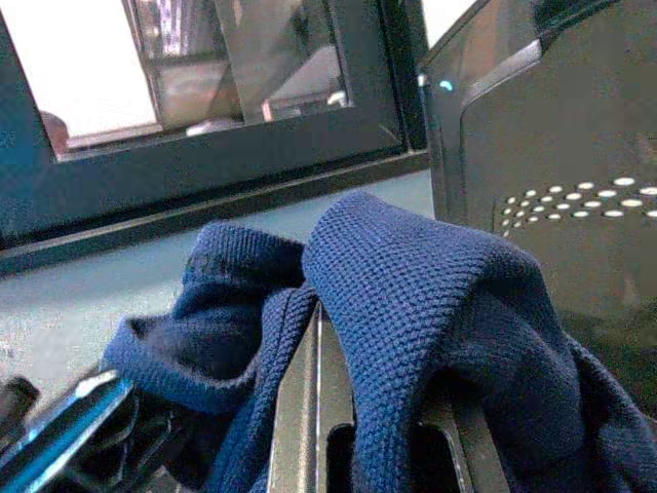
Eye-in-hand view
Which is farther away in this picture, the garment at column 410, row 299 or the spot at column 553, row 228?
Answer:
I'd go with the spot at column 553, row 228.
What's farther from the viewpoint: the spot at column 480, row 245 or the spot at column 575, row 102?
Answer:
The spot at column 575, row 102, it's more distant.
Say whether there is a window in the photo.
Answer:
Yes, there is a window with a dark frame.
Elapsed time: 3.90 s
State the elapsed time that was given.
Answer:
3.90 s
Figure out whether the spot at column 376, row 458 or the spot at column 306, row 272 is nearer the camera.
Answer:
The closer one is the spot at column 376, row 458.
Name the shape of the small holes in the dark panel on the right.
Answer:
Round or oval
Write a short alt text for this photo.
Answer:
A dark blue knit fabric is draped over a gripper in front of a dark-framed window.
